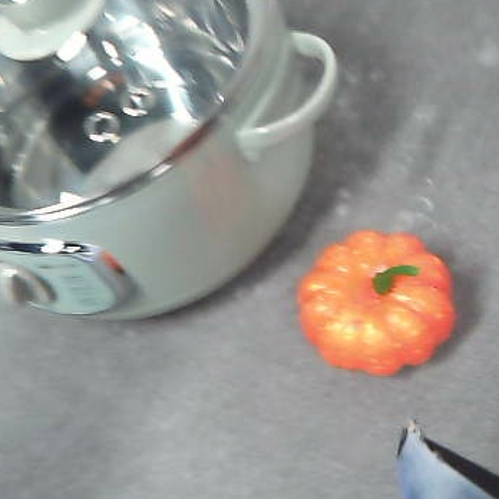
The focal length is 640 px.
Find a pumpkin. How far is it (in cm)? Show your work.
Location: (374, 298)
Opposite edges: (297, 303), (453, 303)
Apparent span = 453 - 297 = 156 px
Actual span ≈ 8.1 cm
Depth = focal length · actual span / apparent span = 640 · 8.1 / 156 = 33.2 cm
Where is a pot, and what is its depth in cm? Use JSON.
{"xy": [149, 222], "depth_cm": 33.9}
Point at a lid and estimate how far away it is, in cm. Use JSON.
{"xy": [85, 85], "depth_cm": 48.4}
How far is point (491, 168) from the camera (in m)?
0.41
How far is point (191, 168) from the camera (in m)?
0.33
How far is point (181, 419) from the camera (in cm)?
40.5
